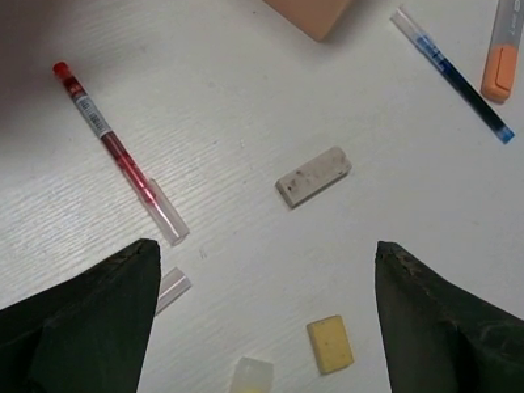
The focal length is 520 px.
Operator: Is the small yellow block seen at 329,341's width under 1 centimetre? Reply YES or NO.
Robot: NO
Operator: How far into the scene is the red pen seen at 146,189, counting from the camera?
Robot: It's roughly 33.5 centimetres from the lens.
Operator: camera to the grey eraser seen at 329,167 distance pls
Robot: Its depth is about 36.9 centimetres.
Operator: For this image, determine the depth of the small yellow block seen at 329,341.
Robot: Depth: 33.6 centimetres.
